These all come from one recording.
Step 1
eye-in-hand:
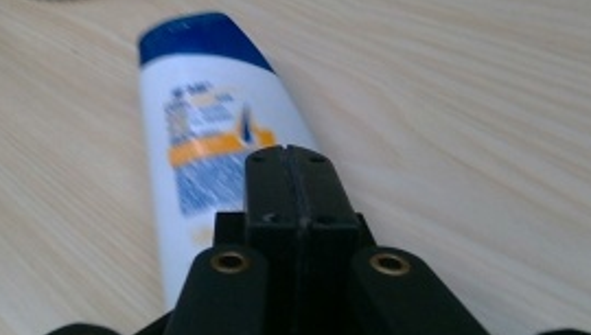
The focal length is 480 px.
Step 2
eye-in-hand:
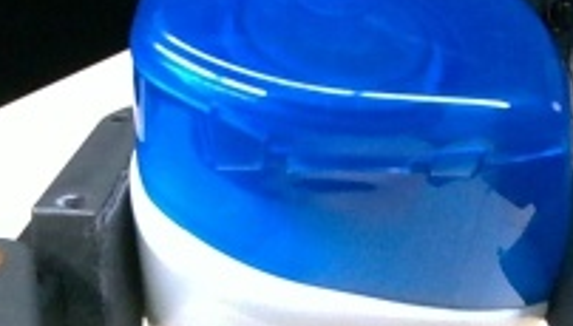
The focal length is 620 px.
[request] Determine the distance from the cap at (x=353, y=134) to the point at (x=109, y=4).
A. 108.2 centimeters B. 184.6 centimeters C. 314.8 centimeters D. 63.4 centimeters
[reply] A. 108.2 centimeters
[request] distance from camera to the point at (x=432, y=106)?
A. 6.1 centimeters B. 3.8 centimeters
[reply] A. 6.1 centimeters
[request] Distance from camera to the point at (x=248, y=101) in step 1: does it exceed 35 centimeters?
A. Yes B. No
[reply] B. No
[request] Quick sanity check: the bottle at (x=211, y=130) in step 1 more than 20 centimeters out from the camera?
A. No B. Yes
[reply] A. No
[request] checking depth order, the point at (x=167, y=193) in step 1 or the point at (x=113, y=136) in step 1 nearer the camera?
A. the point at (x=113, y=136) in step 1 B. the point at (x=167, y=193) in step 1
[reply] B. the point at (x=167, y=193) in step 1
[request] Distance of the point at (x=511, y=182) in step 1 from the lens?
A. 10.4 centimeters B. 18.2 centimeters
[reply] B. 18.2 centimeters
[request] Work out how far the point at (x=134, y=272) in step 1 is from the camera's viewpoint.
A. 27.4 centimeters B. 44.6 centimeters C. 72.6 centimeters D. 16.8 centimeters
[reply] D. 16.8 centimeters
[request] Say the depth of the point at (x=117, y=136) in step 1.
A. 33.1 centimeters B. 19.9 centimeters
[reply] B. 19.9 centimeters
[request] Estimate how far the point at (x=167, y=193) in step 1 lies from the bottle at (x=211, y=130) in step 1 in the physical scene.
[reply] 2.6 centimeters
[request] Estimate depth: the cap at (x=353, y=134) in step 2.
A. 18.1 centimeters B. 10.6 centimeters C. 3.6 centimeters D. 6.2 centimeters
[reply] D. 6.2 centimeters
